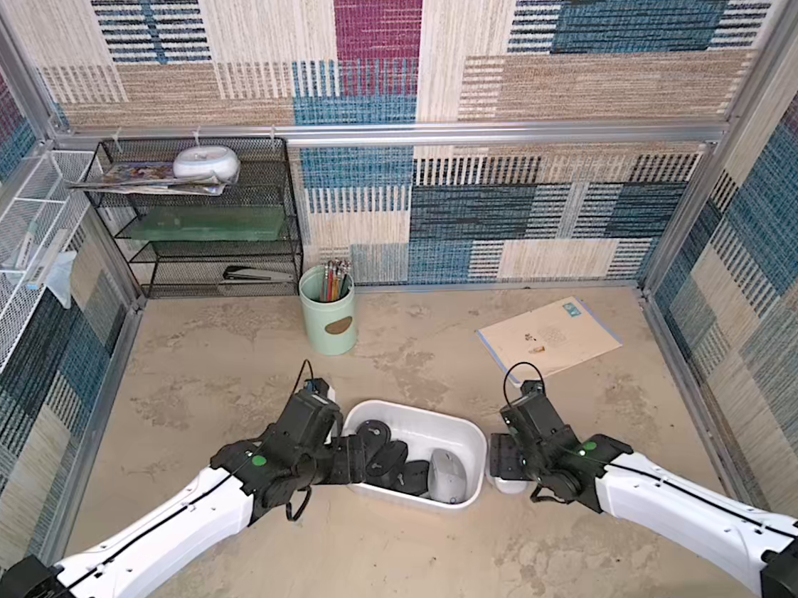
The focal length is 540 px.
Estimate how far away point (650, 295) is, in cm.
126.4
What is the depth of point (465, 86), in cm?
91.1
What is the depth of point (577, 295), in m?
1.218
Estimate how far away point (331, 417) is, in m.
0.656
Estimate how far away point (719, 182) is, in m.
1.022
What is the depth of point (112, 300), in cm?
118.8
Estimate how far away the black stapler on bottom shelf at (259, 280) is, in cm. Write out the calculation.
Physical span ≈ 14.2 cm
Endpoints: (225, 280), (293, 279)
Span in pixels = √((293 - 225)² + (280 - 279)²) = 68 px
Distance = focal length · physical span / span in pixels = 540 · 14.2 / 68 = 112.8 cm
